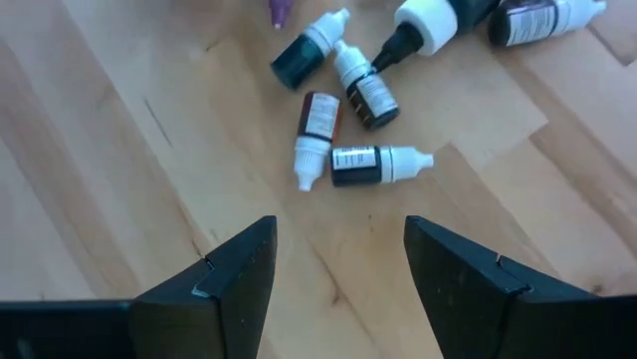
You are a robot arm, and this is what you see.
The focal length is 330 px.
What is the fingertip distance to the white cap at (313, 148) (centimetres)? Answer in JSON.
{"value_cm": 5.7}
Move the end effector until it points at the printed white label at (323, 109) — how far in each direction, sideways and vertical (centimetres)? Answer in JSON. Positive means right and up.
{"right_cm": -0.8, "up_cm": 3.2}
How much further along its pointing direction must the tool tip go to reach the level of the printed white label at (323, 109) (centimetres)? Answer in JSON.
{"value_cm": 6.1}
